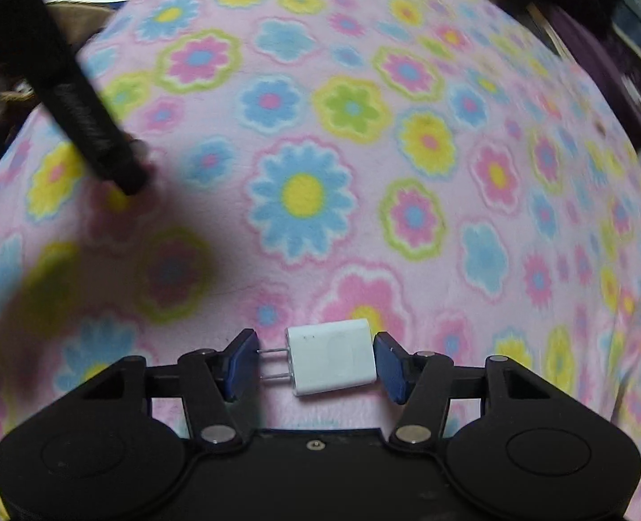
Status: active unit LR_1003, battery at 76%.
Input: please estimate depth for the spot at pixel (562, 174)
(Unit: cm) No need to be exact. Tell me briefly.
Output: Depth: 28 centimeters.
Input: Do you think the spot at pixel (154, 317) or the spot at pixel (171, 383) is closer to the camera? Tell me briefly.
Output: The spot at pixel (171, 383) sits closer.
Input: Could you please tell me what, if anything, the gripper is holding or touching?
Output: A small white plug adapter with two metal prongs is between the gripper's fingertips.
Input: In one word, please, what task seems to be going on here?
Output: Grasping
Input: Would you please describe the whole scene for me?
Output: A black gripper with dark blue fingertips is at the bottom of the view, with a small white object between its tips. Beneath it is a pale pink fabric covered in blue, pink, yellow and green flowers. A dark, blurry rod-like object reaches in from the upper left.
Input: The spot at pixel (200, 185) and the white plug adapter near (332, 362): which one is nearer to the camera? Use a full sentence.
Output: The white plug adapter near (332, 362) is closer to the camera.
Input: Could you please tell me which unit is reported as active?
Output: The active unit is LR_1003.
Input: Determine whether the spot at pixel (240, 124) is located at a distance greater than 8.2 centimeters from the camera. (Y/N)
Output: Y
